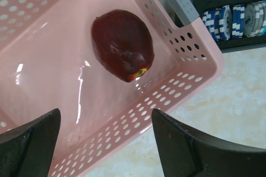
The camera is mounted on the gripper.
fingertip plane to the maroon fruit near [122, 44]: 2.7 inches
the maroon fruit near [122, 44] lateral offset: right by 0.7 inches
